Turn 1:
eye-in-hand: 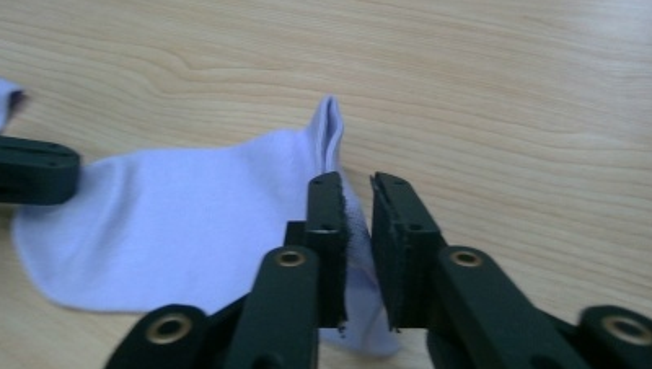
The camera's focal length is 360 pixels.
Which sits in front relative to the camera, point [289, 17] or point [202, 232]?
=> Point [202, 232]
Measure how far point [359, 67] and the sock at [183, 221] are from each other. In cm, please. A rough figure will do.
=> 13cm
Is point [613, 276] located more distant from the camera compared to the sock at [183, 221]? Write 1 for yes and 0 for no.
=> 0
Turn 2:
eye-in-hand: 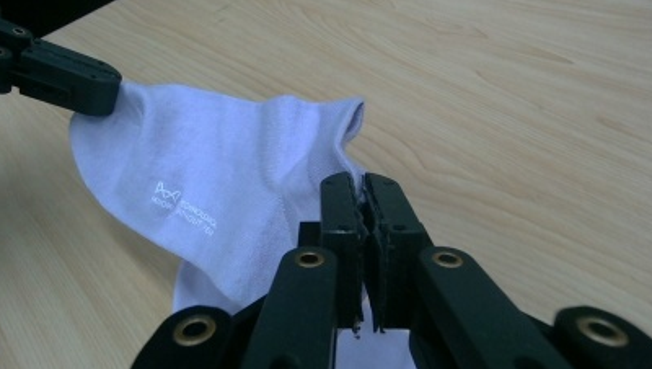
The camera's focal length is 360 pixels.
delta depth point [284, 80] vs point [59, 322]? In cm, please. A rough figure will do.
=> 11cm
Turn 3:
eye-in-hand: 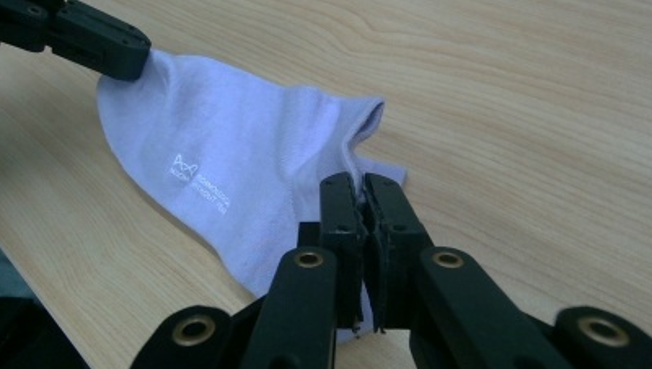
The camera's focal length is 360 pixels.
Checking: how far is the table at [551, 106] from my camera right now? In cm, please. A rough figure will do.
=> 19cm
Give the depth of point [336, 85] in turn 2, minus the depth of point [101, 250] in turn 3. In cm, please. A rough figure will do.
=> 11cm
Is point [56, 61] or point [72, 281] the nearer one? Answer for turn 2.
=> Point [56, 61]
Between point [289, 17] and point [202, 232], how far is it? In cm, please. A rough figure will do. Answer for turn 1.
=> 17cm
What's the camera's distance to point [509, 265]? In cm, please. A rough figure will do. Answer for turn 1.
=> 14cm
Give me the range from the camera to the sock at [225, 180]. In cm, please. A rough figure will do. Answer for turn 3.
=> 17cm
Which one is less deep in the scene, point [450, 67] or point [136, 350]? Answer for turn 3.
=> Point [136, 350]
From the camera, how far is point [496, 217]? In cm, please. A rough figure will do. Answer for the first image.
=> 15cm
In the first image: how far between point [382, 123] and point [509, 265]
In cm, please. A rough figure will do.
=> 9cm
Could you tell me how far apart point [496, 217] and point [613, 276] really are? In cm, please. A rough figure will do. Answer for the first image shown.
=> 4cm
